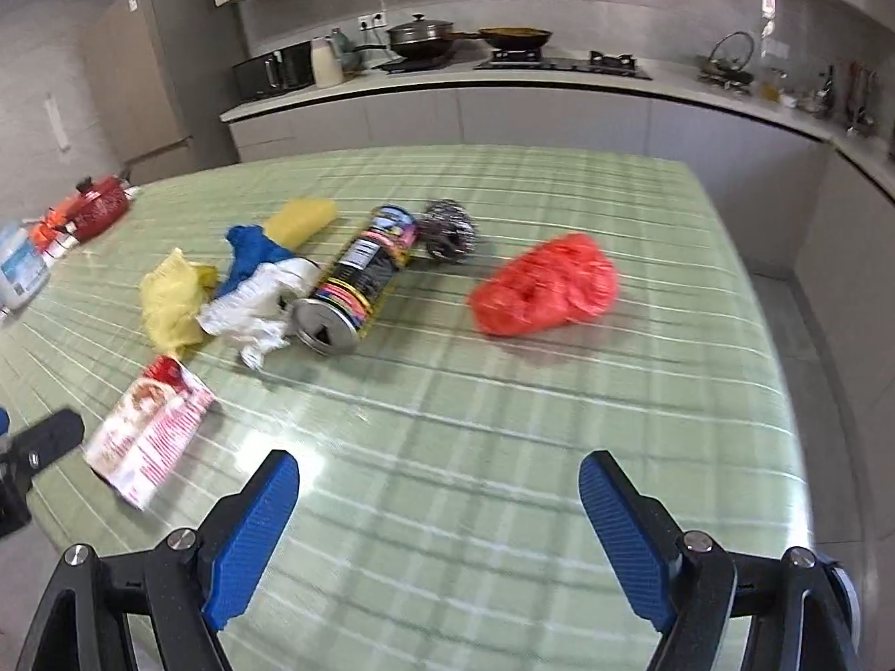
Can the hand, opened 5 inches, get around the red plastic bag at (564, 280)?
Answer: yes
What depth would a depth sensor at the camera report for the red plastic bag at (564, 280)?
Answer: Roughly 9.8 inches.
